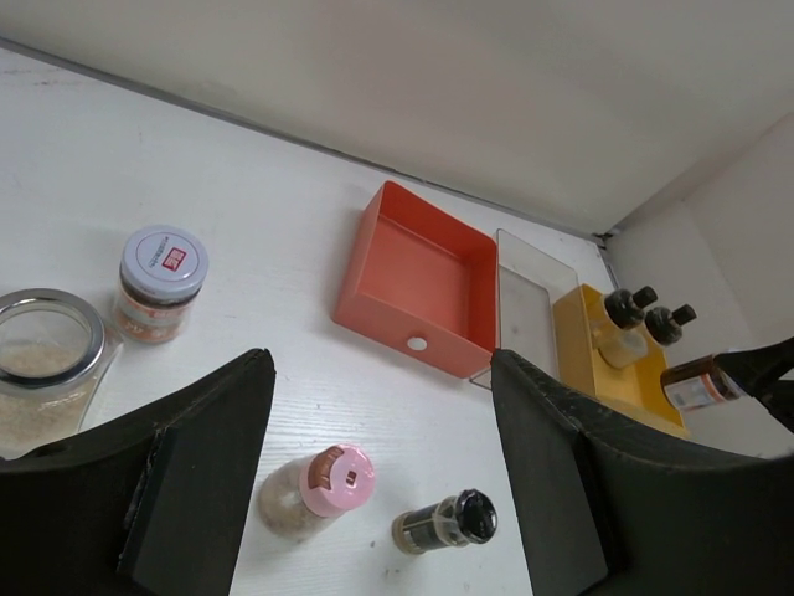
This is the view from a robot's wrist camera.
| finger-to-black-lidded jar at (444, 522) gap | 30.0 cm |
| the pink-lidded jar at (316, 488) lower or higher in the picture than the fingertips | lower |
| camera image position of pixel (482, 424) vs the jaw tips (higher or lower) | lower |
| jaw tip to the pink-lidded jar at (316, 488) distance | 22.3 cm |
